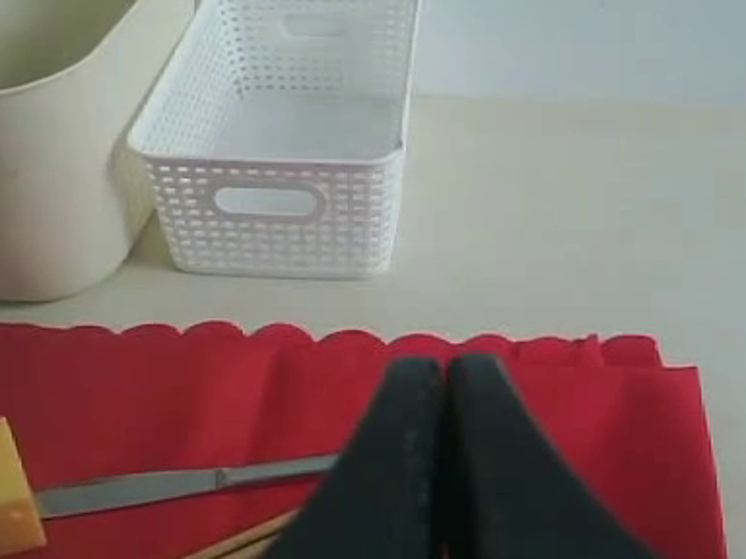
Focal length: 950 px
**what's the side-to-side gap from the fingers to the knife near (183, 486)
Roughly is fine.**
11 cm left, approximately.

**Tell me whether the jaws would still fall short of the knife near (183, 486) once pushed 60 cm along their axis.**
no

